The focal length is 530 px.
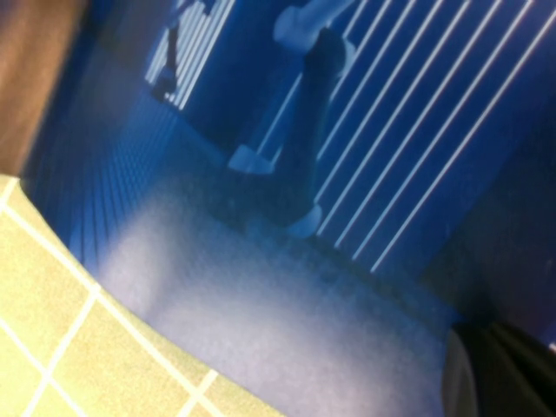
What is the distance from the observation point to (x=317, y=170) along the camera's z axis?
0.127 meters

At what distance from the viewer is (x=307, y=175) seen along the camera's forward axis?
128 millimetres

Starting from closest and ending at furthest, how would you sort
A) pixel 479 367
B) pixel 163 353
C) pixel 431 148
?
pixel 479 367, pixel 431 148, pixel 163 353

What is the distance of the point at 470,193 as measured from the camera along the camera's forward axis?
11.5cm

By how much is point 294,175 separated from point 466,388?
6.0cm

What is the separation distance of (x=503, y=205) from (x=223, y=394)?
9.6 cm

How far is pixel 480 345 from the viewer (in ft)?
0.334

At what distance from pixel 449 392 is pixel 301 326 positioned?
0.039 metres

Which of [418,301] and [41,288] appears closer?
[418,301]

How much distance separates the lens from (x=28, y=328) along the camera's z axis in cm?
18.7

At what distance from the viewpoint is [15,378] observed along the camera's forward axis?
0.631 ft

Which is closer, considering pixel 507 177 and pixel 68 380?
pixel 507 177

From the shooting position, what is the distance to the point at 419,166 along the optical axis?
11.8cm

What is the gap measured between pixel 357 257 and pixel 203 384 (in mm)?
67

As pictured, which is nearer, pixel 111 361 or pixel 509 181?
pixel 509 181

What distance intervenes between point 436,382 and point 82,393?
119mm

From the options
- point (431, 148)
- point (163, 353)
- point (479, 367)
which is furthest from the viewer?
point (163, 353)

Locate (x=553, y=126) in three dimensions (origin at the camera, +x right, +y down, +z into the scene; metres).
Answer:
(0.056, -0.019, 0.107)

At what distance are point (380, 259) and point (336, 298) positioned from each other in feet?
0.050

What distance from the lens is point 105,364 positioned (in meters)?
0.175

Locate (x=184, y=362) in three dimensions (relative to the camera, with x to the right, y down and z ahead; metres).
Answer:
(-0.028, 0.044, 0.162)

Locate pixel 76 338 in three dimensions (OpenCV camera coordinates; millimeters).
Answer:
(-67, 40, 179)

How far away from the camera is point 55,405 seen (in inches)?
7.31
